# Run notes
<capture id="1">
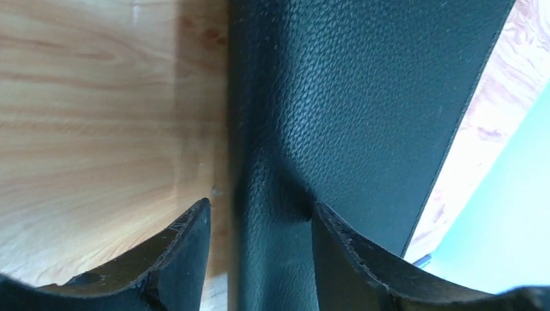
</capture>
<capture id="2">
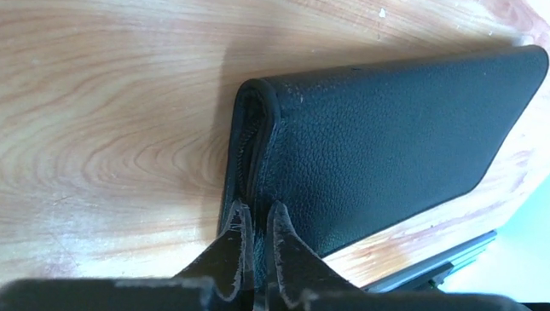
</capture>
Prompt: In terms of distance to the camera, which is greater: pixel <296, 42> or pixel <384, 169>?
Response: pixel <384, 169>

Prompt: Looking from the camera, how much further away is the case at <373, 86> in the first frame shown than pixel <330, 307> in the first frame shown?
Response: 4 centimetres

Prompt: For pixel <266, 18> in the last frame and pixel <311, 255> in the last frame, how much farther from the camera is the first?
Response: 3 centimetres

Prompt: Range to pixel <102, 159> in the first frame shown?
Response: 13 centimetres

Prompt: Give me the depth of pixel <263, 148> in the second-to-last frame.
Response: 13 centimetres

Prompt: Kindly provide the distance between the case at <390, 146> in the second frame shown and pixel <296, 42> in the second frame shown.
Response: 8 centimetres

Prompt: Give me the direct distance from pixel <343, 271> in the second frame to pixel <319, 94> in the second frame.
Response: 22 centimetres

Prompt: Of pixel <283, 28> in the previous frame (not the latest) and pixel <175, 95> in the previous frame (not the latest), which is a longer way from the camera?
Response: pixel <175, 95> in the previous frame (not the latest)

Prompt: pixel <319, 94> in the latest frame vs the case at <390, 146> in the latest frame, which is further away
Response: the case at <390, 146> in the latest frame

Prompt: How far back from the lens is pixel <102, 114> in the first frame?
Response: 12 centimetres

